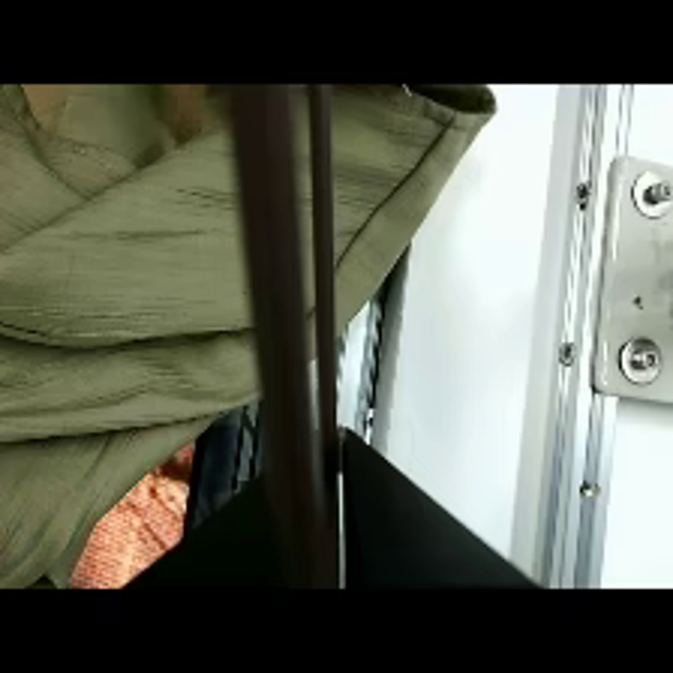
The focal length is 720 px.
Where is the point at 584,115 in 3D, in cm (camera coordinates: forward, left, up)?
(31.6, -11.8, 10.2)

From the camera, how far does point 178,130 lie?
0.263 m

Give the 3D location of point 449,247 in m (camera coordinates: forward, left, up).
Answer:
(0.295, -0.055, 0.041)

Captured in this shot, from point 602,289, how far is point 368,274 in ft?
0.340

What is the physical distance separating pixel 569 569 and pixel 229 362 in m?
0.165

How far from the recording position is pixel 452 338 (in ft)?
0.963

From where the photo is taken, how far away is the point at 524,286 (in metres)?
0.304

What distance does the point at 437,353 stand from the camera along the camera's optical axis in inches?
11.48

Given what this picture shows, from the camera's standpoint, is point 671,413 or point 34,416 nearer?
point 34,416

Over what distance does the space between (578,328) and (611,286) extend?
0.022m

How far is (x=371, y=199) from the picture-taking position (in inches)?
11.01

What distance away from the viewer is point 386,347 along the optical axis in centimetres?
28.6

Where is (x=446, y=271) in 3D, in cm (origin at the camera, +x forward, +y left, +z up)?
(29.4, -5.4, 3.1)

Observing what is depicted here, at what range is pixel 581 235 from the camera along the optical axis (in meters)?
0.309

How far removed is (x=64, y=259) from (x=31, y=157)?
0.043m

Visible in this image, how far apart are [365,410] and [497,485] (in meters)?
0.065

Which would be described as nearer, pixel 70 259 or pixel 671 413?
pixel 70 259

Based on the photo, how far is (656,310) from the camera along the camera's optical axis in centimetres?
30.3

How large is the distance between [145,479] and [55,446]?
0.117 ft

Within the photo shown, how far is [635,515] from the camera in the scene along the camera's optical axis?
313mm
